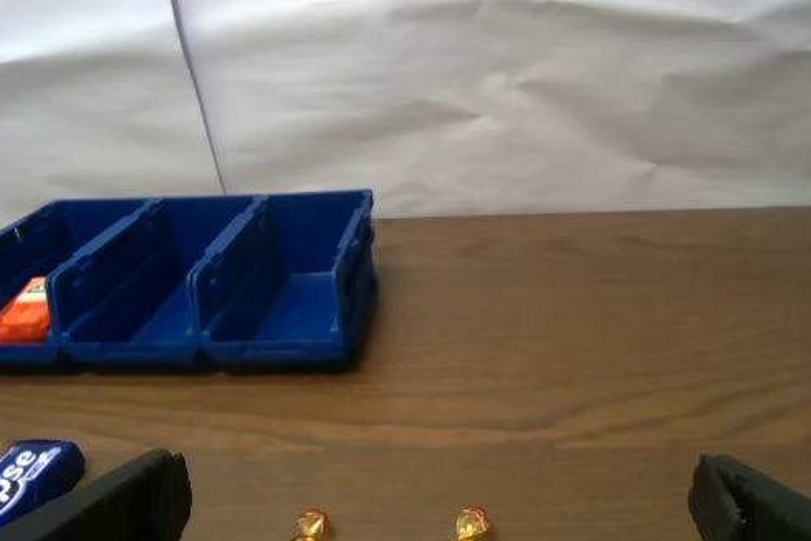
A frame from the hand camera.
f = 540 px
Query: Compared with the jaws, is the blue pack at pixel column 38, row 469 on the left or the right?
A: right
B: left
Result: B
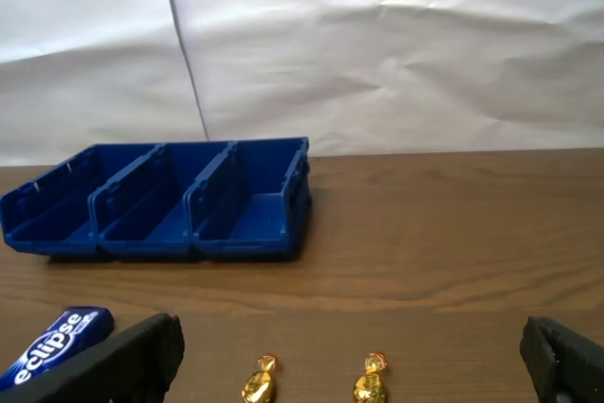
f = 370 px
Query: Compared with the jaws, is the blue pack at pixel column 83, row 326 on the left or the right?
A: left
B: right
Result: A
